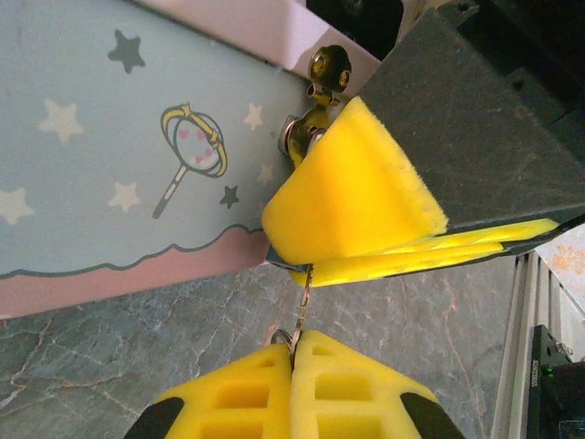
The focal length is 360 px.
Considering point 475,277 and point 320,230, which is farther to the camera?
point 475,277

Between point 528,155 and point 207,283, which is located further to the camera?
point 207,283

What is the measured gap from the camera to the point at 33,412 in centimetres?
13.2

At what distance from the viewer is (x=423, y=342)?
30.1 centimetres

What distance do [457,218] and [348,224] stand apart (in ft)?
0.073

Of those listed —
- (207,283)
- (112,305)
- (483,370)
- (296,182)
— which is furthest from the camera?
(483,370)

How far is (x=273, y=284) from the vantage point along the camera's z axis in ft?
0.763

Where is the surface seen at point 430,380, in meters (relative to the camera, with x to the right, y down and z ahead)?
(0.112, 0.127, 0.281)

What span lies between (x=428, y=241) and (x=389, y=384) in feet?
0.099

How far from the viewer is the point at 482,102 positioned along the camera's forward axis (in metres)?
0.079

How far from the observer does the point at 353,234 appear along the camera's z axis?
0.080m

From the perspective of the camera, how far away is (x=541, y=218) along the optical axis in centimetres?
7.6

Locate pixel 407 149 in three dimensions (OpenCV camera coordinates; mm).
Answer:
(25, -15, 76)

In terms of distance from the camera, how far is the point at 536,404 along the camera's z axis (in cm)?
35.1

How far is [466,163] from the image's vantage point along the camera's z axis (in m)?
0.074

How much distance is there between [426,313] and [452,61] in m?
0.285

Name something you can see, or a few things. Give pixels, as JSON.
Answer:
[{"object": "padlock", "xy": [275, 259]}, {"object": "key", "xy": [305, 294]}, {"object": "tin", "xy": [110, 183]}]

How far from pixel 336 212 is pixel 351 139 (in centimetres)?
1.7
